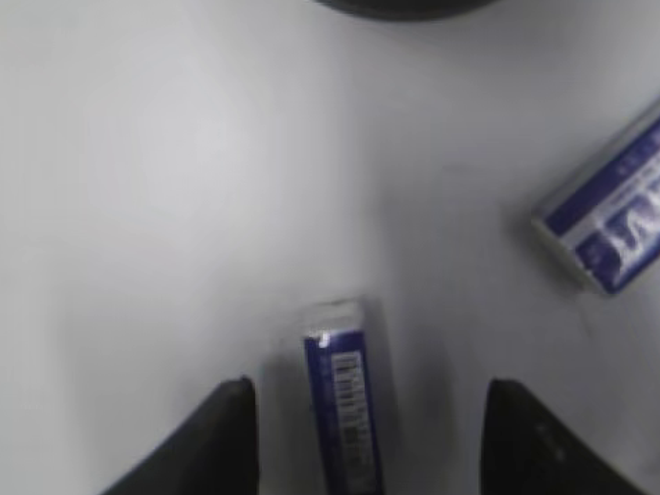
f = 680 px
Q: Estimate the camera's range to the point at (577, 56).
A: approx. 13.0cm
Q: From where this photo was taken, how far away is the point at (329, 286)?
A: approx. 13.8cm
Q: Range to the blue-and-white eraser at (347, 452)?
A: approx. 12.4cm
Q: How far into the scene is the point at (630, 418), counting from the camera?
A: approx. 13.9cm
Q: Depth reading at the point at (56, 225)?
A: approx. 13.9cm
Q: What's the distance to the point at (89, 469) from the camera position?
A: approx. 14.5cm
